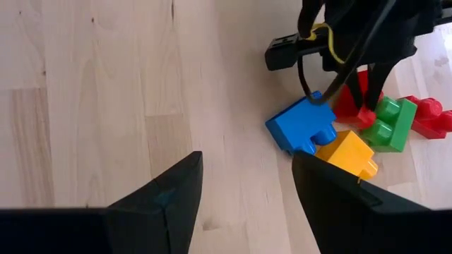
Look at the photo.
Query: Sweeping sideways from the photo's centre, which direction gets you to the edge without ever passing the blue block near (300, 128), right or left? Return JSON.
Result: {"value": "left"}
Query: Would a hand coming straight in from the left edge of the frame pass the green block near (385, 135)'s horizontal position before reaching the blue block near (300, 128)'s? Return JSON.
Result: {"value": "no"}
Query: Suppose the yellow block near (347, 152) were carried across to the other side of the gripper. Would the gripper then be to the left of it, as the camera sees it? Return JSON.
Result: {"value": "no"}
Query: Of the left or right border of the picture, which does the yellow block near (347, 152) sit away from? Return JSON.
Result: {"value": "left"}
